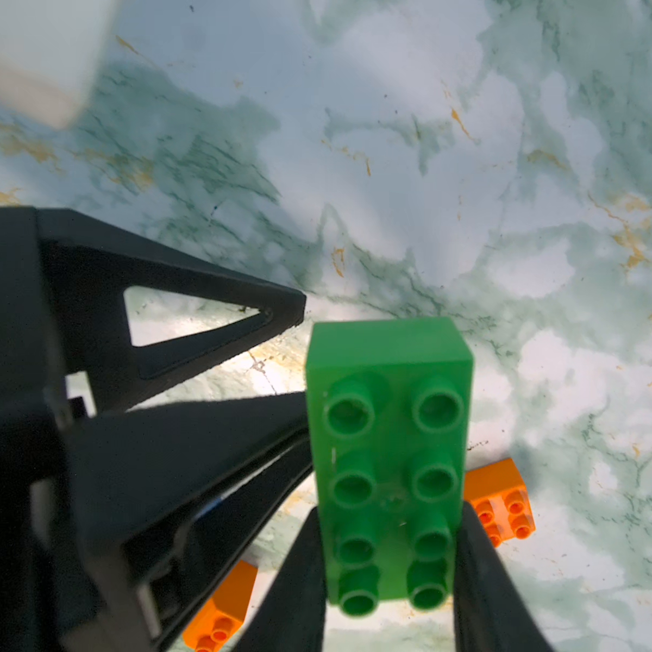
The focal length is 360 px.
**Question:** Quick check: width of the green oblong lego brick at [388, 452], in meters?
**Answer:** 0.031

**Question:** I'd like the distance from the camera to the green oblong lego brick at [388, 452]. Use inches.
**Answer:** 2.9

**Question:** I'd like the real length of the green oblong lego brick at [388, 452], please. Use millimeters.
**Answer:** 63

